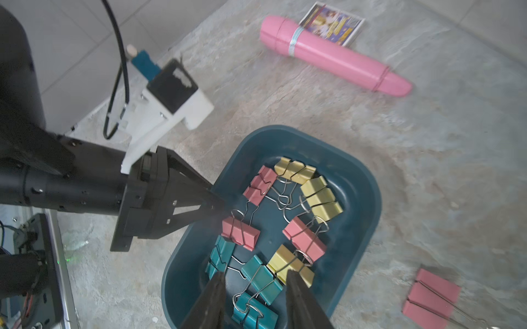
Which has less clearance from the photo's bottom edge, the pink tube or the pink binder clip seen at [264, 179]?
the pink binder clip
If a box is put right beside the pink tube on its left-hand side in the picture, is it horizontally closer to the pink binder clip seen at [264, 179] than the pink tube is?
yes
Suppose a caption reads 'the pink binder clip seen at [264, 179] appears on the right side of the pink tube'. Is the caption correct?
no
